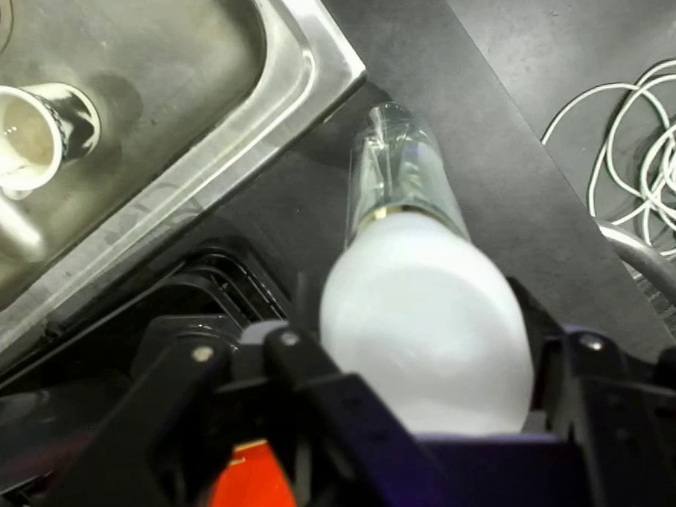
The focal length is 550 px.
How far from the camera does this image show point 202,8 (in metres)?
0.461

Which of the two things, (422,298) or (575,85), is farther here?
(575,85)

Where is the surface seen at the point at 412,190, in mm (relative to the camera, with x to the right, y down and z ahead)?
(23, -20, 171)

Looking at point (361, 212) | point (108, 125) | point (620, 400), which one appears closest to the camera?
point (620, 400)

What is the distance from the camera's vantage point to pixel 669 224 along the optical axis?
1.264m

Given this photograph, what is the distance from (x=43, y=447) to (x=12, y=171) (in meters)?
0.252

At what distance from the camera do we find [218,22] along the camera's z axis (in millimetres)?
465

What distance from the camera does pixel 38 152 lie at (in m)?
0.482

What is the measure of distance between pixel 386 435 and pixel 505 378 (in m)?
0.057

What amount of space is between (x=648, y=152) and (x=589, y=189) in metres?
0.136

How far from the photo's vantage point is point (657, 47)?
1149mm

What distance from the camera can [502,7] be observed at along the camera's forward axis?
3.744 feet

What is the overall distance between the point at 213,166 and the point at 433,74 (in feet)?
0.528

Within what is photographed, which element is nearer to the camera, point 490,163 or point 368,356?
point 368,356

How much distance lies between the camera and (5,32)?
0.481 m

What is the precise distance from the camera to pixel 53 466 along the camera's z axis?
0.332 meters

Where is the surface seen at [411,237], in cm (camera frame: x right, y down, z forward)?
(1.8, -0.4, 13.5)

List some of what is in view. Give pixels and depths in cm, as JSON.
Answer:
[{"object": "patterned white cup", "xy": [21, 135], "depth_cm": 47.2}, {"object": "sink", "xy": [144, 231], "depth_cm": 40.2}]
